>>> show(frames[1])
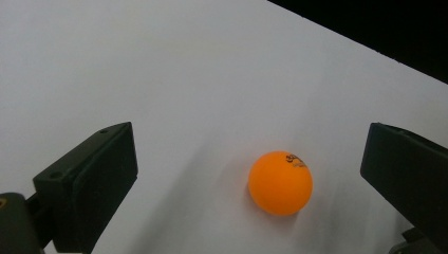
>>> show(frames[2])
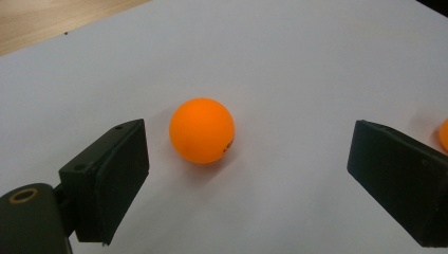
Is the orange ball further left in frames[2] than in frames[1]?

yes

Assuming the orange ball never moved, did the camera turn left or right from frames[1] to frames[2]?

right

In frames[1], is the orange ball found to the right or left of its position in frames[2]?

right

